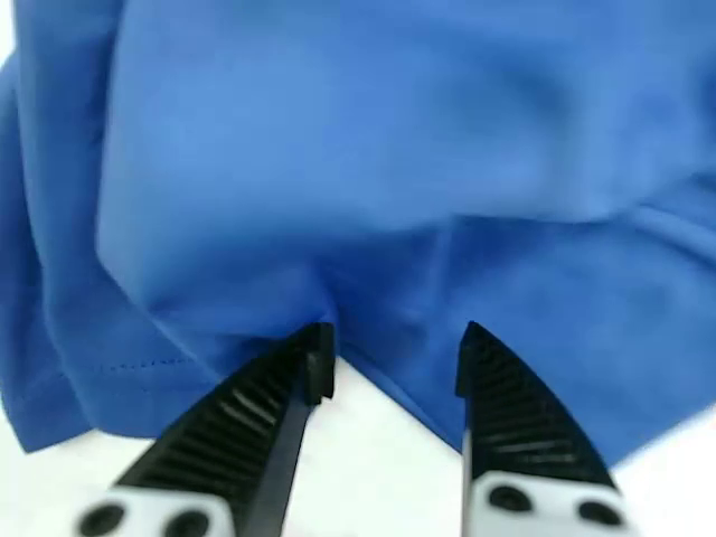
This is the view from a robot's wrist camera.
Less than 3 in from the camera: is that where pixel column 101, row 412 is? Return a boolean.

false

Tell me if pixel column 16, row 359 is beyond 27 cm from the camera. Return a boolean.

false

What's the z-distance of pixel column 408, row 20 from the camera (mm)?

119 mm

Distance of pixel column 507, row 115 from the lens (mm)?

127 mm

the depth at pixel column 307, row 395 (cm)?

11.7 cm

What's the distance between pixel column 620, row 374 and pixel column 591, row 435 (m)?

0.022 m

